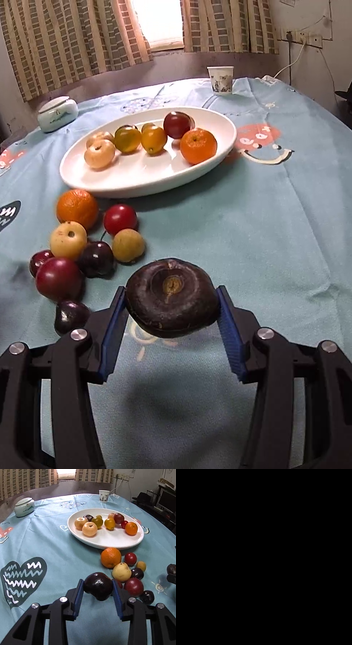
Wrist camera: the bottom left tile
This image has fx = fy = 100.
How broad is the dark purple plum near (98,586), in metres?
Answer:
I'd put it at 0.035 m.
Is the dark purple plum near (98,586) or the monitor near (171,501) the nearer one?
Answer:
The dark purple plum is in front.
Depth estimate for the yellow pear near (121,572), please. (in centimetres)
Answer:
Roughly 17.8 cm from the viewpoint.
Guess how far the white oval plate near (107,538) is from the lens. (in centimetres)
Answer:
I'd say 28.5 cm.
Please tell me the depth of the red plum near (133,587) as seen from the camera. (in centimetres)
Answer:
The camera is 15.8 cm from the red plum near (133,587).
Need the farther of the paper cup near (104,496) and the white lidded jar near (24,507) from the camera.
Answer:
The paper cup sits farther back.
